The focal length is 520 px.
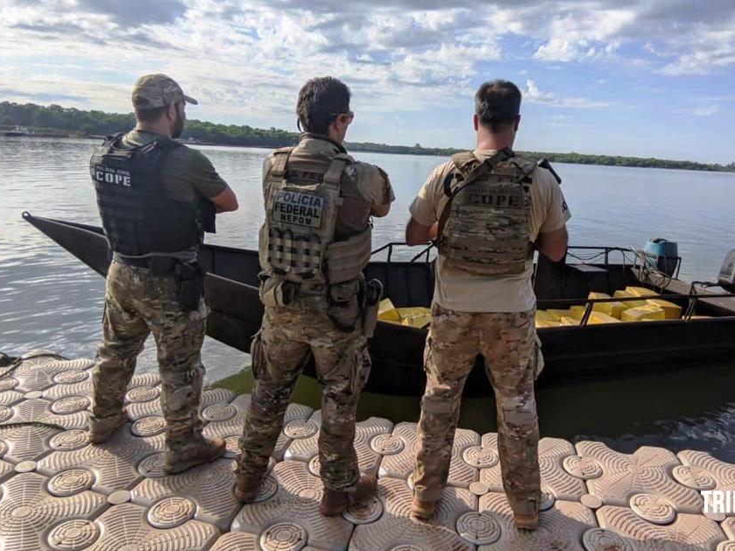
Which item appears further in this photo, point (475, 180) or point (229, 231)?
point (229, 231)

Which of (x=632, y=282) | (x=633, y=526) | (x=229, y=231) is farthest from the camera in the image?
(x=229, y=231)

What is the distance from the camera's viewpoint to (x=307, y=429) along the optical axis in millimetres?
3890

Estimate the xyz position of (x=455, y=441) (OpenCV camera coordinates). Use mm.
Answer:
(658, 1238, 3830)

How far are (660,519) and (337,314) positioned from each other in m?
2.33

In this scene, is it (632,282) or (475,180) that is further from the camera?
(632,282)

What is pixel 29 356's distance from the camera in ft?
16.4

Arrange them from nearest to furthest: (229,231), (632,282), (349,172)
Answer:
(349,172)
(632,282)
(229,231)

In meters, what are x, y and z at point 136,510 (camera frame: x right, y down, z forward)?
(-1.30, 1.32, 3.00)

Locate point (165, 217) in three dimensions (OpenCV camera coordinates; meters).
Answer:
(-1.13, -0.32, 2.98)

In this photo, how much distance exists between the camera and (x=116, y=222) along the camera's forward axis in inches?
119

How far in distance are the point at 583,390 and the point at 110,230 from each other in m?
5.90

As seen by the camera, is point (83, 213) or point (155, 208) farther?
point (83, 213)

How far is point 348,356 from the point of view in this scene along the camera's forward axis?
2691 millimetres

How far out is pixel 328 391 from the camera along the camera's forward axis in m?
2.72

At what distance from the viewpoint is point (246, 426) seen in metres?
2.86

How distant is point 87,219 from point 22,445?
45.5ft

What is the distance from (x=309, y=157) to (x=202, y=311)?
133cm

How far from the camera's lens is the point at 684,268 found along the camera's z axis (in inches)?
600

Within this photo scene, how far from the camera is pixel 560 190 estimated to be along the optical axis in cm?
264

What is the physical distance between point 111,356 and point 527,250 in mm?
2646

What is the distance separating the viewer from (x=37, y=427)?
3810 millimetres

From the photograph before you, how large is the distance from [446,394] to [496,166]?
122 centimetres
